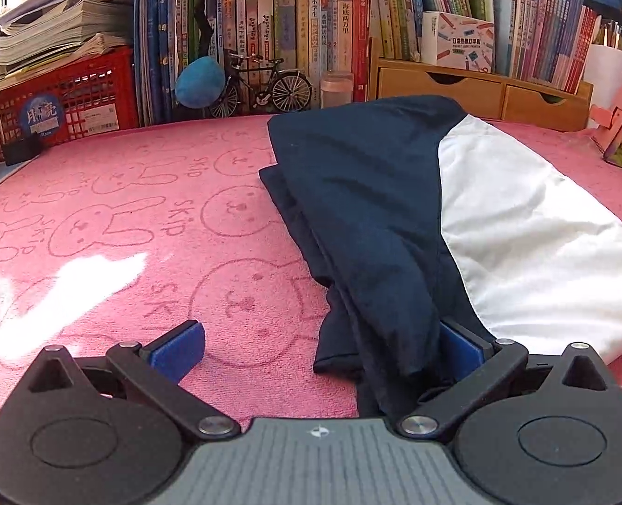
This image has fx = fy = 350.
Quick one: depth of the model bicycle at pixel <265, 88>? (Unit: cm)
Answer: 49.6 centimetres
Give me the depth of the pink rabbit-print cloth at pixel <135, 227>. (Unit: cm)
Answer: 24.0 centimetres
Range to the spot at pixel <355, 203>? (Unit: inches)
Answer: 7.2 inches
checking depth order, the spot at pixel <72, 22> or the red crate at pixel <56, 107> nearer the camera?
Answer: the spot at pixel <72, 22>
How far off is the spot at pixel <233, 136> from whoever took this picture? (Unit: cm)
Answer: 41.1 centimetres
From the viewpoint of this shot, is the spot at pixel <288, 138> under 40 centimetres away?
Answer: yes
